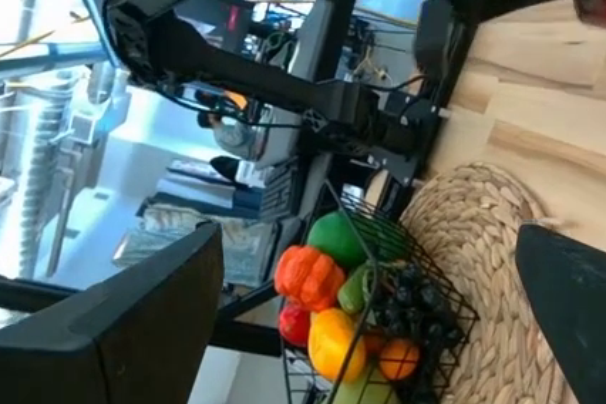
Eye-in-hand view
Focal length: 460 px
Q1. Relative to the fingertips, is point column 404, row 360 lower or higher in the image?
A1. lower

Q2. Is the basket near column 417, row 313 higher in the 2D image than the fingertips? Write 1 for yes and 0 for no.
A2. 0

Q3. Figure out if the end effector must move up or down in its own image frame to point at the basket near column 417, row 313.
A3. down

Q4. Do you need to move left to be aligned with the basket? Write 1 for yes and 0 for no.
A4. 0

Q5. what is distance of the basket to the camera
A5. about 412 mm

